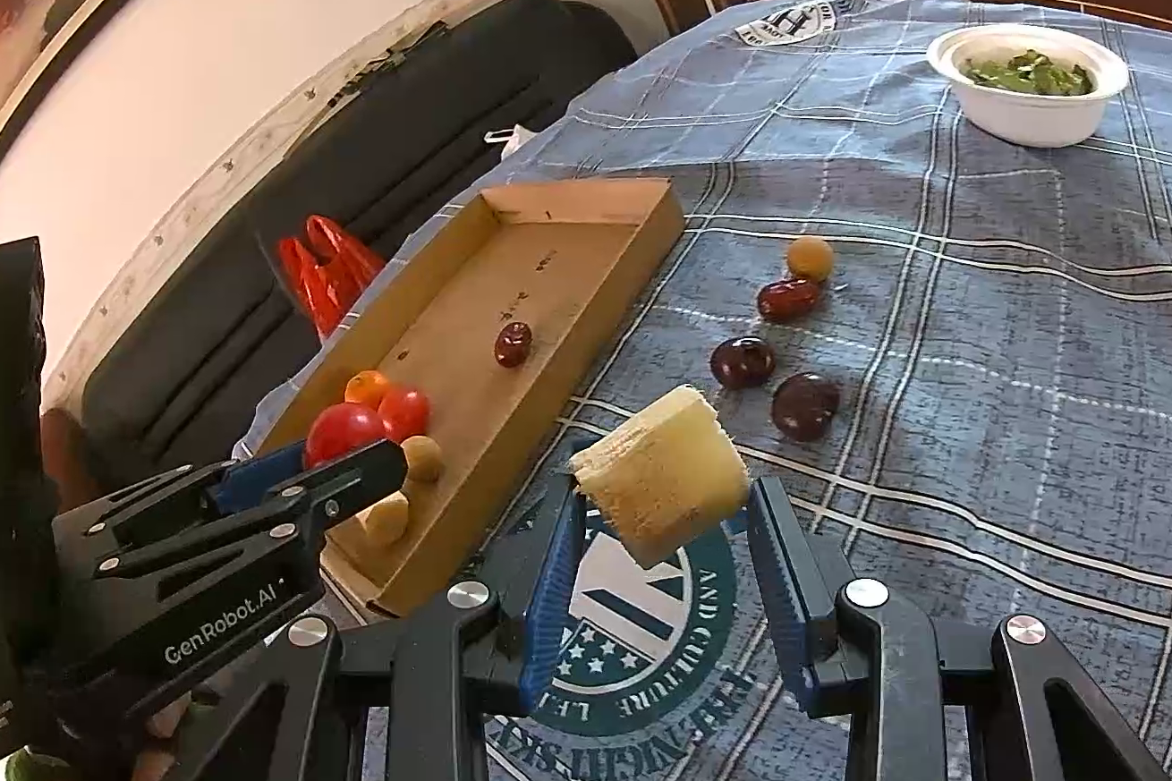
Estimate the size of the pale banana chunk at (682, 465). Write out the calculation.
Actual size ≈ 3.2 cm
Opposite edges: (603, 517), (728, 436)
Size in the image = √((728 − 603)² + (517 − 436)²) = 149 px
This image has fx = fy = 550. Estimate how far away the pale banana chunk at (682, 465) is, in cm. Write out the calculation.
Depth = focal length × actual size ÷ size in the image = 550 × 3.2 ÷ 149 = 11.8 cm
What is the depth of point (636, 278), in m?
0.33
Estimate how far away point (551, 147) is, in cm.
52.0
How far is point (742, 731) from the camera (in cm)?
15.6
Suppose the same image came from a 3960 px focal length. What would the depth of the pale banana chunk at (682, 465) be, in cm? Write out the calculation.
Depth = focal length × actual size ÷ size in the image = 3960 × 3.2 ÷ 149 = 85.0 cm
